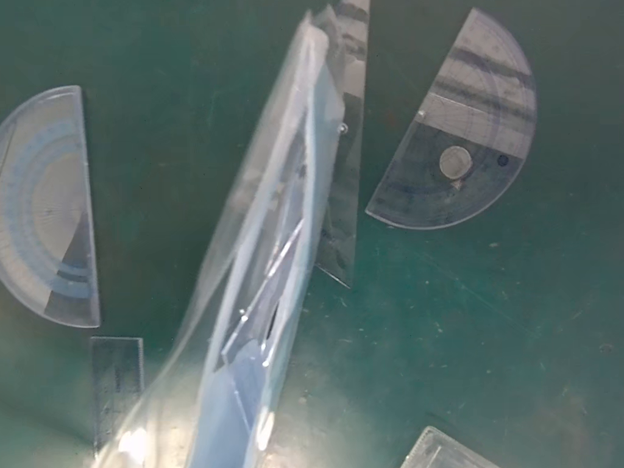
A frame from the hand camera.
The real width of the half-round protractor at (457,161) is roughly 49 millimetres.
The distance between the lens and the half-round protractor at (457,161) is 176 millimetres.
